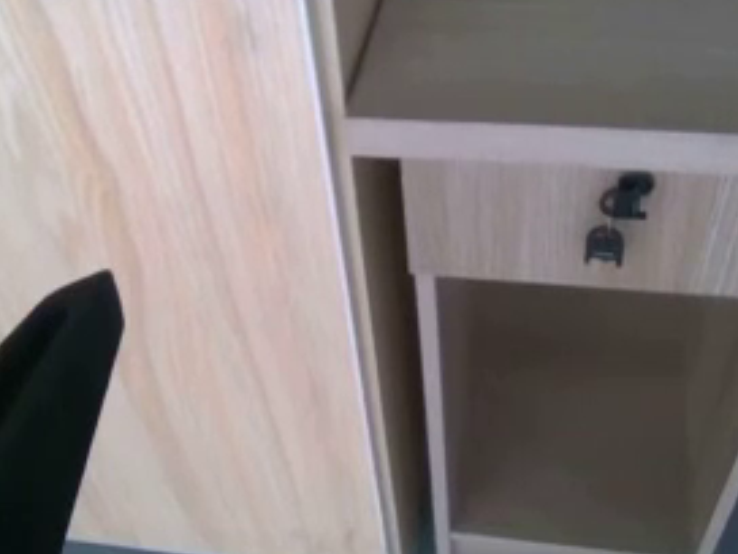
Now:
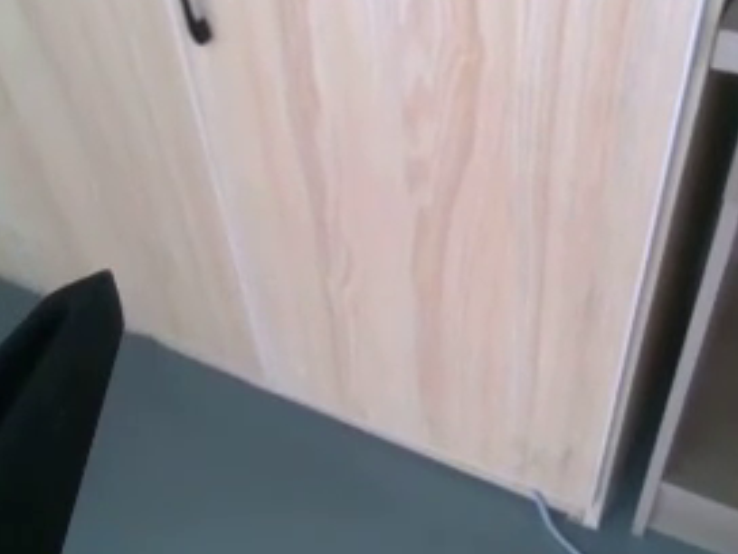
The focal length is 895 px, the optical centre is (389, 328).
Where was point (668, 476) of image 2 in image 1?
[457, 527]
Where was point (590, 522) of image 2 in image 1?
out of view
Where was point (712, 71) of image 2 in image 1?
[355, 159]
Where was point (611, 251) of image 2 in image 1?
[319, 343]
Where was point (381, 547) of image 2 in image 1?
out of view
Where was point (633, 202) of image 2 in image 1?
[322, 294]
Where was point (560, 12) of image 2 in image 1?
[179, 126]
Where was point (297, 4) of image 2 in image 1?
out of view
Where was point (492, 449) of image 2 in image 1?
[276, 545]
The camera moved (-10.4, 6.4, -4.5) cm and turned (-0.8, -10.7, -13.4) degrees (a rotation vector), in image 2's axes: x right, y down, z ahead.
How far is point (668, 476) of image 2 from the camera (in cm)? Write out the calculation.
Match in image 1: (457, 527)
Lens distortion: small
Without the rotation = (457, 527) rotated by (0.8, 10.7, 13.4) degrees = (579, 550)
Parallax in x = 579 - 668 = -89 px
Pixels from centre = 579 - 389 = 190 px
Depth = (focal length * move right - pixels from centre * move ahead) / parallax = (895 * (-10.4) - 190 * (-4.5)) / (-89) = (-9308 - (-855)) / (-89) = -8453 / (-89) = 95.0 cm
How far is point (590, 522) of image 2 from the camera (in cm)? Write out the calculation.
Match in image 1: out of view, so can't triangulate
Depth by eye: about 100.4 cm
